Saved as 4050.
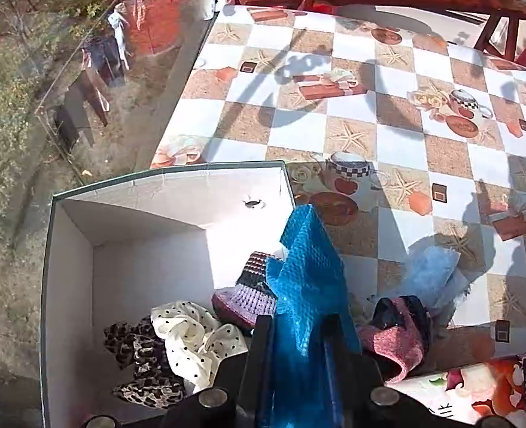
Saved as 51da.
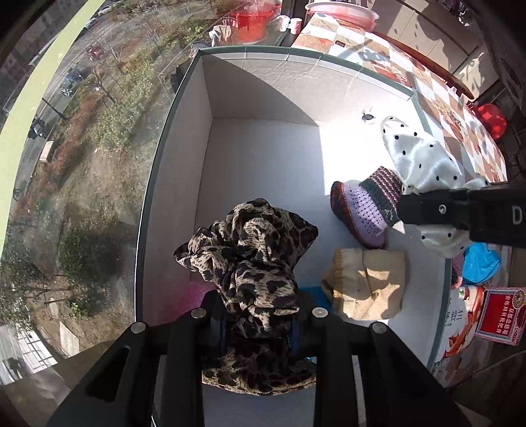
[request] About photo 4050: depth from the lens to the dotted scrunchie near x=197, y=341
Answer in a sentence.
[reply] It's roughly 25.6 cm from the lens.
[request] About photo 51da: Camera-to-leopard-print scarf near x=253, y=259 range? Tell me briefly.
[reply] Roughly 8.5 cm.
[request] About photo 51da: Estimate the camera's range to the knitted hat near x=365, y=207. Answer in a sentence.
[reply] The depth is 15.6 cm.
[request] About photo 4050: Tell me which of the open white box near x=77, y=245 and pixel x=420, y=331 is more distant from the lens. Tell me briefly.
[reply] the open white box near x=77, y=245
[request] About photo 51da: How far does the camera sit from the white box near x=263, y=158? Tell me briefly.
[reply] About 19.9 cm.
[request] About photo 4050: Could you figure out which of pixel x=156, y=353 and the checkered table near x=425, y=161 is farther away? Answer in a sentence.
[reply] The checkered table near x=425, y=161 is the farther one.
